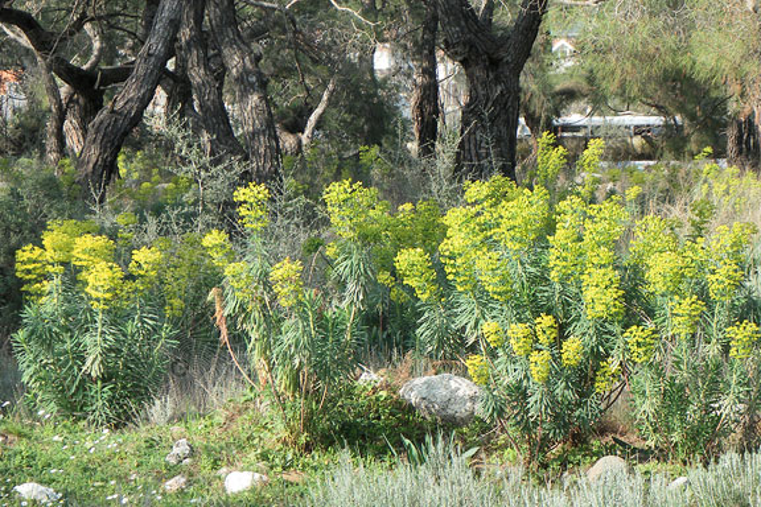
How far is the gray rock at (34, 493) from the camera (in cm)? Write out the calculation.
Opposite edges: (13, 488), (61, 497)
Actual span: about 19.1 cm
Span in the image = sqrt((61 - 13)^2 + (497 - 488)^2) = 49 px
Focal length: about 1860 px
Distance = focal length * actual span / span in the image = 1860 * 19.1 / 49 = 725.0 cm
